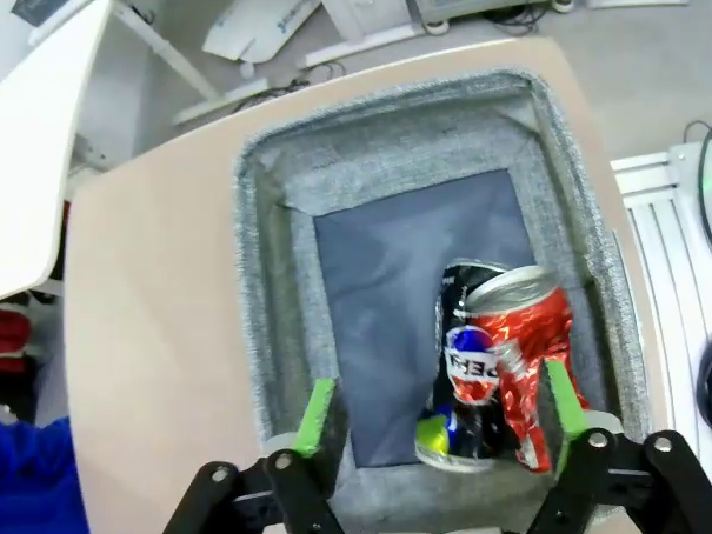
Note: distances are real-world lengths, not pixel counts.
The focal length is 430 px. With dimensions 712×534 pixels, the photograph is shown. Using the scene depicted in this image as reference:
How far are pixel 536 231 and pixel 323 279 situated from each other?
167 millimetres

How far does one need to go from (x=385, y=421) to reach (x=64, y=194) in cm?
55.9

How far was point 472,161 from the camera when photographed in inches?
12.30

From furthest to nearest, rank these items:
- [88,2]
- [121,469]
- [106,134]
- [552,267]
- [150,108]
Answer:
[150,108]
[106,134]
[88,2]
[121,469]
[552,267]

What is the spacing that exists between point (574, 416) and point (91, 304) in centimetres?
48.6

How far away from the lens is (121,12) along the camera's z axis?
94.2 cm

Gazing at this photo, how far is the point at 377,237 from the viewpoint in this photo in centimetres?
32.8

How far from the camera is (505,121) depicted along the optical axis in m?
0.296

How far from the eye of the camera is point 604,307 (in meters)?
0.222

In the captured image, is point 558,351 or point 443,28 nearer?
point 558,351

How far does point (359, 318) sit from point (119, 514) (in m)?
0.347

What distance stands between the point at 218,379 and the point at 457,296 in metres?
0.222

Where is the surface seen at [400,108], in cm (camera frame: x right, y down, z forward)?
(3.1, -10.9, 27.9)

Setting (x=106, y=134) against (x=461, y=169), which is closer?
(x=461, y=169)

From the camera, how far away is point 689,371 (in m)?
0.355

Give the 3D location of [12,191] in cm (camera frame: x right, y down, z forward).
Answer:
(-61.1, -13.8, 57.3)

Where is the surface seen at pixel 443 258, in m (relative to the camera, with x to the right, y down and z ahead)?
(0.065, -0.007, 0.313)

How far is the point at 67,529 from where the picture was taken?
378 mm

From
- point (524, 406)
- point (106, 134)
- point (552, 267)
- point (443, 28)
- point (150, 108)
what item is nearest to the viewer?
point (524, 406)

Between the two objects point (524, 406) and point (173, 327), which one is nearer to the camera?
point (524, 406)

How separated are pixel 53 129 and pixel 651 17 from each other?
6.082 ft

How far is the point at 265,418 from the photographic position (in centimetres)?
24.2

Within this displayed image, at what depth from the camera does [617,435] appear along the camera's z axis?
0.089 meters
